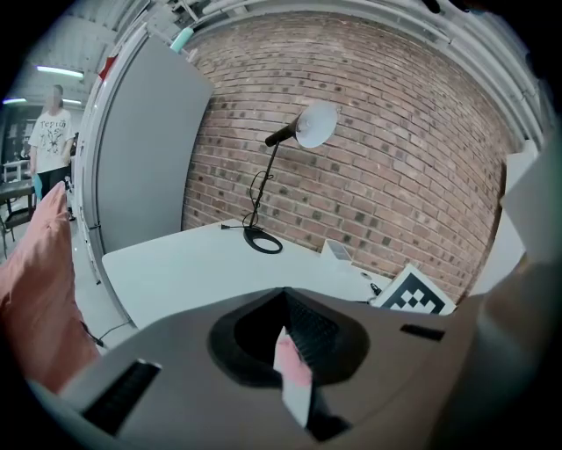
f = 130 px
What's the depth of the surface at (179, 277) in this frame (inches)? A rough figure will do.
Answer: 9
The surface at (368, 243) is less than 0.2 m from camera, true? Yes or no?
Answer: no
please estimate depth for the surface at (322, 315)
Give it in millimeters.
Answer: 62
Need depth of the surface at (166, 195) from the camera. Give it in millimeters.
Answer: 571
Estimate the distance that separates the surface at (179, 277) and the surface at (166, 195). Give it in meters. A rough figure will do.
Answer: 0.59
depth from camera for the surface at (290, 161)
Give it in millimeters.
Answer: 580
